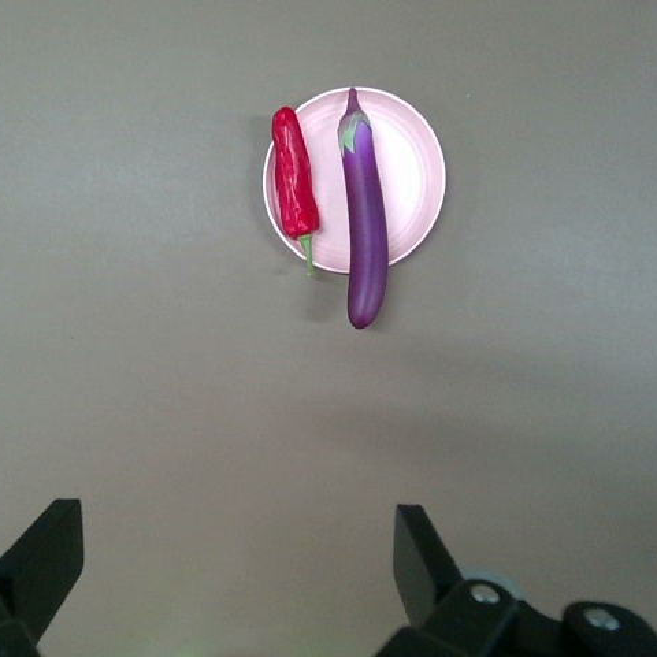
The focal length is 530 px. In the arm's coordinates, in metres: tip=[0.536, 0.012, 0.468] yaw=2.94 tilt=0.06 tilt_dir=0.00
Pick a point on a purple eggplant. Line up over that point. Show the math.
Purple eggplant: pixel (370, 256)
Going straight down, the gripper lands at: (286, 347)
Offset right in the picture ≈ 0.092 m
Offset up in the picture ≈ 0.101 m
Picture right, in the arm's axes = (cos(yaw), sin(yaw)) = (cos(2.94), sin(2.94)) = (-0.980, 0.200)
Picture up, in the arm's axes = (-sin(yaw), cos(yaw)) = (-0.200, -0.980)
Move = offset right × picture right + offset up × picture up = 0.092 × (-0.980, 0.200) + 0.101 × (-0.200, -0.980) = (-0.110, -0.081) m
Goal = tip + move = (0.536, 0.012) + (-0.110, -0.081) = (0.426, -0.069) m
Distance to move = √((-0.110)² + (-0.081)²) = 0.137 m
Lined up to begin with (within 0.02 m)? 0.137 ≥ 0.02, so no
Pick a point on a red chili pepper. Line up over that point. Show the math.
Red chili pepper: pixel (300, 219)
Going straight down, the gripper lands at: (286, 347)
Offset right in the picture ≈ 0.020 m
Offset up in the picture ≈ 0.143 m
Picture right, in the arm's axes = (cos(yaw), sin(yaw)) = (cos(2.94), sin(2.94)) = (-0.980, 0.200)
Picture up, in the arm's axes = (-sin(yaw), cos(yaw)) = (-0.200, -0.980)
Move = offset right × picture right + offset up × picture up = 0.020 × (-0.980, 0.200) + 0.143 × (-0.200, -0.980) = (-0.048, -0.136) m
Goal = tip + move = (0.536, 0.012) + (-0.048, -0.136) = (0.488, -0.124) m
Distance to move = √((-0.048)² + (-0.136)²) = 0.144 m
Lined up to begin with (within 0.02 m)? 0.144 ≥ 0.02, so no
